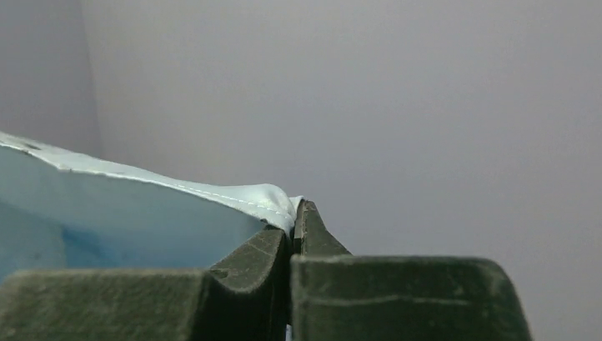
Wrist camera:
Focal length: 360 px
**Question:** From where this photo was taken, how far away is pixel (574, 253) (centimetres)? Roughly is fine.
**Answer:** Roughly 34 centimeters.

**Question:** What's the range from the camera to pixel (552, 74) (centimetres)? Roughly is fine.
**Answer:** Approximately 32 centimeters.

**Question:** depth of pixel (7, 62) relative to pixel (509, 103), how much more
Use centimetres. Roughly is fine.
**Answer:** 25 centimeters behind.

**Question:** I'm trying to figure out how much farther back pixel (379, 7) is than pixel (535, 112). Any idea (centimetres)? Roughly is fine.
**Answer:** The gap is 6 centimeters.

